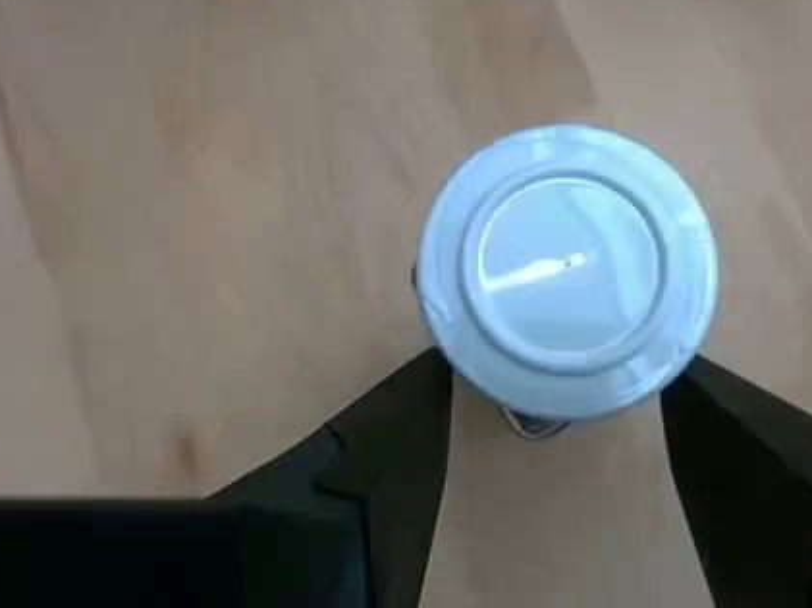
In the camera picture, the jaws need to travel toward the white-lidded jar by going up.
